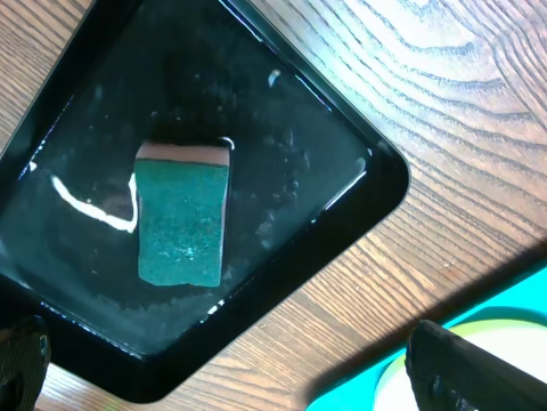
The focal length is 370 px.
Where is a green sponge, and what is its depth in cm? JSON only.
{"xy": [182, 171], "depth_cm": 21.2}
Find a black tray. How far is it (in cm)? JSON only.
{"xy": [179, 70], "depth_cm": 21.3}
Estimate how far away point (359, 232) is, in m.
0.23
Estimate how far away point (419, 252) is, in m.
0.28
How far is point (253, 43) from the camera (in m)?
0.21
